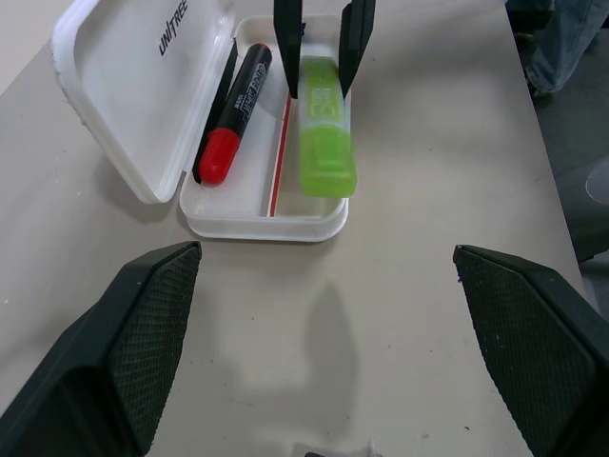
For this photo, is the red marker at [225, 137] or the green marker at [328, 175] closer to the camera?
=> The green marker, by the look of it.
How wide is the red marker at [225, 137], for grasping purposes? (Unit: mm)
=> Maybe 14 mm.
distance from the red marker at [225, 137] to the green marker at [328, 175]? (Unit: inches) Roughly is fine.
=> It comes to 3 in.
